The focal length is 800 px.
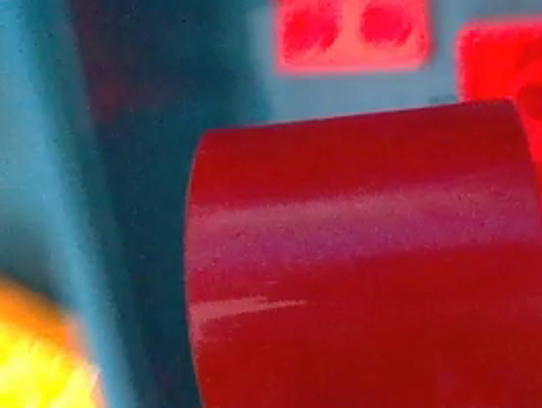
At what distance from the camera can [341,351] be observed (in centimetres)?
6.7

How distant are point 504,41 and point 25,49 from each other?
86 millimetres

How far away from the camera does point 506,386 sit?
66mm

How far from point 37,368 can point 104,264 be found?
66mm

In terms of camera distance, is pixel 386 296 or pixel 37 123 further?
pixel 37 123

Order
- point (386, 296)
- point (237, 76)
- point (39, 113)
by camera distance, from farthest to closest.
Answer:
point (237, 76) → point (39, 113) → point (386, 296)

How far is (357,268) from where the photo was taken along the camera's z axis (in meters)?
0.066

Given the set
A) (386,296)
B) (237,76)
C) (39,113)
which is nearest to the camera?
(386,296)

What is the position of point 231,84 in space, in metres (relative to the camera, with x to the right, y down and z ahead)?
(-0.009, -0.027, 0.184)

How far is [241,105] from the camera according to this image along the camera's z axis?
0.609ft

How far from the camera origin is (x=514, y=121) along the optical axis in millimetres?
72

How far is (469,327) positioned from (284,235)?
1.7 centimetres

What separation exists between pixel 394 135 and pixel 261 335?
0.021m

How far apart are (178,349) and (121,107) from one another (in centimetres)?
4.5

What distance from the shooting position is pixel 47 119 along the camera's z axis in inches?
5.17

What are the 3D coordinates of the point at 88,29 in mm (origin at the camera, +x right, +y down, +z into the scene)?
(-30, -30, 139)

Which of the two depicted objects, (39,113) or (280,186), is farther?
(39,113)

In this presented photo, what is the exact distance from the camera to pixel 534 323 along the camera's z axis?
0.212ft

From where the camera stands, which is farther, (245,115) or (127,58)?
(245,115)

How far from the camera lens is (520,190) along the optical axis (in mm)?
66

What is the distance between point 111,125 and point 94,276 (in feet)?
0.085

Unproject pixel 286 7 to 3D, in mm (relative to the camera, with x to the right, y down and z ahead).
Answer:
(3, -41, 166)

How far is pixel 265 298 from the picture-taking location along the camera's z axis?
67 mm
